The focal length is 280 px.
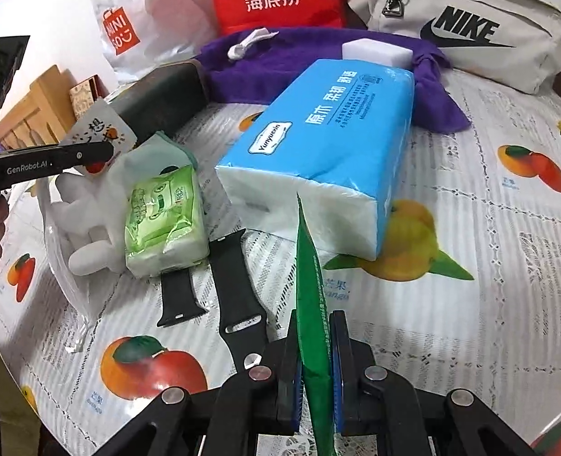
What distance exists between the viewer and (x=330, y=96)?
0.161m

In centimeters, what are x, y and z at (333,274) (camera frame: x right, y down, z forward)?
(2.9, 2.6, 15.4)

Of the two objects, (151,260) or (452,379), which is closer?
(452,379)

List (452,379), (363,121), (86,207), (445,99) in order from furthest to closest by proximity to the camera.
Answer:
(445,99)
(86,207)
(363,121)
(452,379)

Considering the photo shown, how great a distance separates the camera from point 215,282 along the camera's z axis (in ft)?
0.535

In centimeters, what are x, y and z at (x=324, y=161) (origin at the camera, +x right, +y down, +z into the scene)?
(2.0, -3.2, 12.9)

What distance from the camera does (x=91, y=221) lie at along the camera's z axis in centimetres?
16.0

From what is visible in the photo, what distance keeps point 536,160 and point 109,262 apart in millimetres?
366

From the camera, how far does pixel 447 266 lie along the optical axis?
0.465ft

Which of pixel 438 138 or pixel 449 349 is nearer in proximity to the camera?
pixel 449 349

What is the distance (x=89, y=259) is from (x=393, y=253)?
0.622 ft

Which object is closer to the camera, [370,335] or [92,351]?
[370,335]

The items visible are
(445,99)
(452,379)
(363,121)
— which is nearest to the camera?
(452,379)

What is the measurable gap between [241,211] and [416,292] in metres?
0.113

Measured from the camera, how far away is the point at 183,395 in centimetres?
6.8

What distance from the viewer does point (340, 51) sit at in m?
0.356

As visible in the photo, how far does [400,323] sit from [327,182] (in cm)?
8.0

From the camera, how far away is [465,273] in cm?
13.6

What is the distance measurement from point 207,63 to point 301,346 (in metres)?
0.407

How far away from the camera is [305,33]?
377 millimetres

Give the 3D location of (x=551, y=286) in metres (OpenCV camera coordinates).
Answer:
(0.172, 0.035, 0.113)

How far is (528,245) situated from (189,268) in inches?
9.06

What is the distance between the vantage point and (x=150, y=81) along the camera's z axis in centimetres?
25.8
